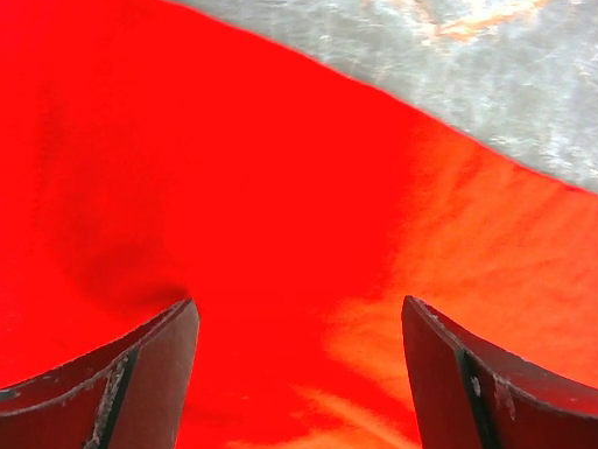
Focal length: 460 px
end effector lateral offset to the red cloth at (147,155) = Left: 0.04m
